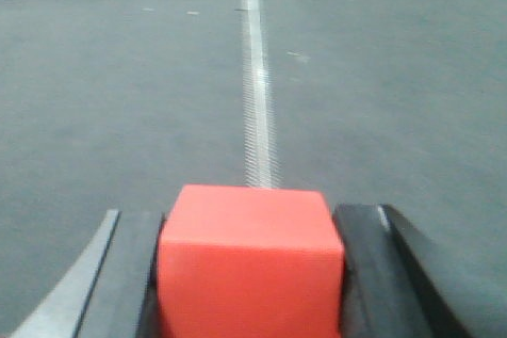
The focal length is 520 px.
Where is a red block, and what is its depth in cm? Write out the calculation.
Position in the image: (250, 258)
Opposite edges: (158, 279), (341, 279)
Span in the image = 341 - 158 = 183 px
Physical span ≈ 3.2 cm
Distance = focal length · physical span / span in the image = 520 · 3.2 / 183 = 9.1 cm
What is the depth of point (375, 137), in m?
0.572
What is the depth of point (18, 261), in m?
0.445
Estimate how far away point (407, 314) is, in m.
0.080
